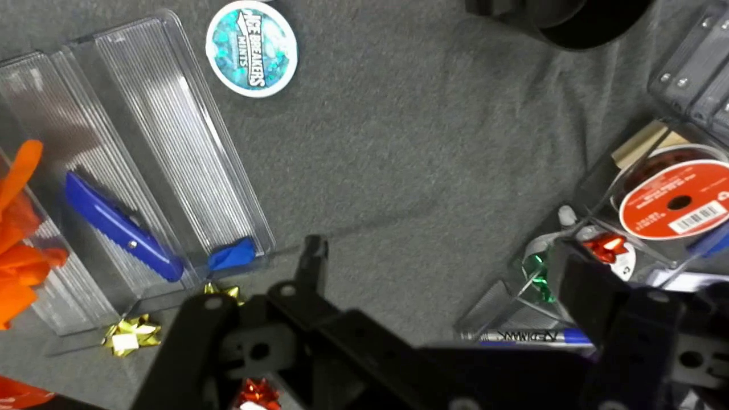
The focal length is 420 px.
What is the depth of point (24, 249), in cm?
37.6
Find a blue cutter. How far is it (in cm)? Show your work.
Pixel: (122, 224)
Opposite edges: (111, 240), (130, 219)
Apparent size = √((130 − 111)² + (240 − 219)²) = 28 px
True size ≈ 2.8 cm
Depth = focal length × true size ÷ apparent size = 420 × 2.8 ÷ 28 = 42.0 cm
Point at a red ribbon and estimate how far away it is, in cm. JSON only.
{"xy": [678, 200], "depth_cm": 39.2}
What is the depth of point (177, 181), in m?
0.44
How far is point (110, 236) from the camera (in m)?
0.43
